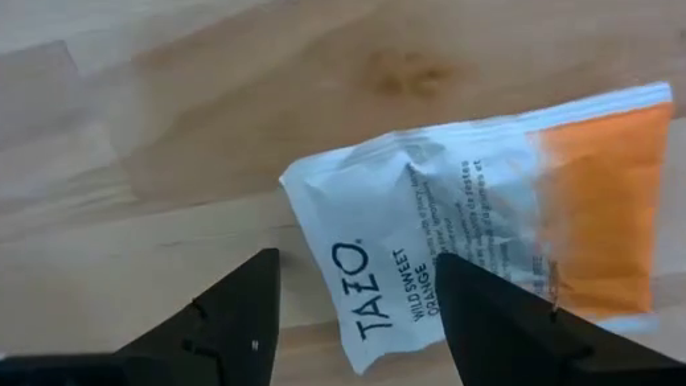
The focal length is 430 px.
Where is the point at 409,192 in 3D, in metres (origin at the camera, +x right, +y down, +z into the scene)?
(0.015, 0.000, 0.099)

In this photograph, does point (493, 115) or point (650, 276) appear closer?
point (493, 115)

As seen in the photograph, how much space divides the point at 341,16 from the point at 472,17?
0.025 metres

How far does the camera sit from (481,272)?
0.092 m

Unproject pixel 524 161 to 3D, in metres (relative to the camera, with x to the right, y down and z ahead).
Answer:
(0.039, -0.007, 0.095)

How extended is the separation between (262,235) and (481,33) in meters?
0.068

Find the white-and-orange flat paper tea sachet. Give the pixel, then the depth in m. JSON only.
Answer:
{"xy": [493, 247], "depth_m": 0.102}

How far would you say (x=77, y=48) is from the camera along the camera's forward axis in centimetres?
8.6

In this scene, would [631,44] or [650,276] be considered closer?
[631,44]

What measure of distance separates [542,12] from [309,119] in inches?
1.98

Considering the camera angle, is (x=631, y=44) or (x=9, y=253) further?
(x=9, y=253)

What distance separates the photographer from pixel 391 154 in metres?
0.095

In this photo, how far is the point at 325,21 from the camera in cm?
8.4

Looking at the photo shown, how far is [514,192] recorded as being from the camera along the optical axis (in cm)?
9.8

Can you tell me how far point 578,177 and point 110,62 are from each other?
10.5 cm

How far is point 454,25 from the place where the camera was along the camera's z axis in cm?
8.5

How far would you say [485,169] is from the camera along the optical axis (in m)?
0.096

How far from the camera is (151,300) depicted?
4.72 inches
